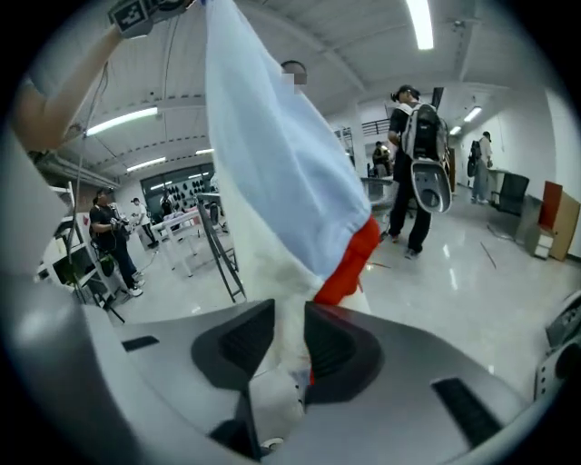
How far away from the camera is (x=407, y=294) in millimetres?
822

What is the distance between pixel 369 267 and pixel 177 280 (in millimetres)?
2506

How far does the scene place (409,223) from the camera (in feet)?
6.25

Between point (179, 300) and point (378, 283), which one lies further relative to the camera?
point (179, 300)

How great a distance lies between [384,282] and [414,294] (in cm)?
26.4

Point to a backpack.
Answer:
[425, 150]

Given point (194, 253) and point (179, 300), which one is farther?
point (194, 253)

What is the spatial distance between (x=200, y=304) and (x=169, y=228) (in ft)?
3.33

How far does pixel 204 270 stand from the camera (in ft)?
5.83

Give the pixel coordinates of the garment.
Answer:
[273, 154]

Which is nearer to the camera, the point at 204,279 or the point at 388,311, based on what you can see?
the point at 388,311

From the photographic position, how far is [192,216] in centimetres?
163.6

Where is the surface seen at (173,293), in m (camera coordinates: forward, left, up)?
(1.335, 1.524, -0.760)

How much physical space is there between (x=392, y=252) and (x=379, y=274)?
0.45 metres

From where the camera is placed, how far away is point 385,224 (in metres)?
2.05

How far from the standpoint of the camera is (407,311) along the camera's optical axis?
0.70 m

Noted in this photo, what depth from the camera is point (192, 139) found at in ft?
10.10

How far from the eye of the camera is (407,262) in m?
1.15

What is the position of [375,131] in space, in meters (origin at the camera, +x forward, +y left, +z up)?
(6.215, -4.850, 6.096)
